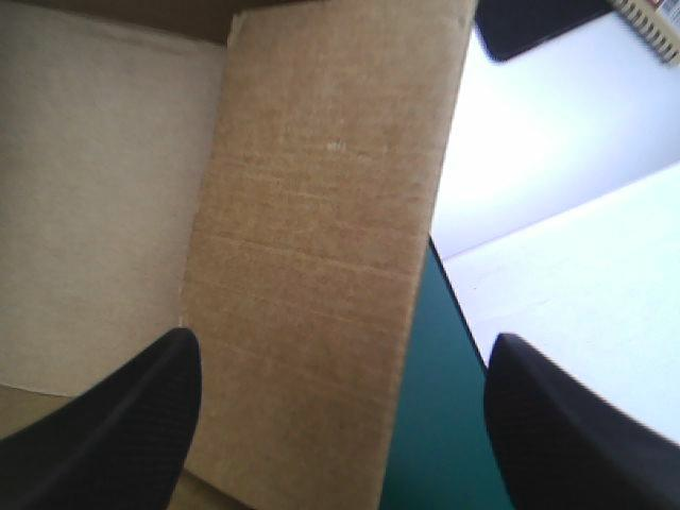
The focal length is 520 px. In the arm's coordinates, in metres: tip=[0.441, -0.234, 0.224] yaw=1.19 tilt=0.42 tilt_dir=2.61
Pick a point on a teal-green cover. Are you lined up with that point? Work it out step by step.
Teal-green cover: at (440, 464)
Spot straight below the gripper: (332, 337)
Error right in the picture ≈ 0.065 m
Error up in the picture ≈ -0.083 m
Picture right, in the arm's axes = (cos(yaw), sin(yaw)) = (cos(1.19), sin(1.19)) = (0.372, 0.928)
Picture up, in the arm's axes = (-sin(yaw), cos(yaw)) = (-0.928, 0.372)
Move = error right × picture right + error up × picture up = 0.065 × (0.372, 0.928) + (-0.083) × (-0.928, 0.372) = (0.101, 0.029) m
New position = tip + move = (0.441, -0.234) + (0.101, 0.029) = (0.542, -0.205) m
Distance to move = √(0.101² + 0.029²) = 0.105 m
Lined up (within 0.02 m)? 0.105 ≥ 0.02, so no
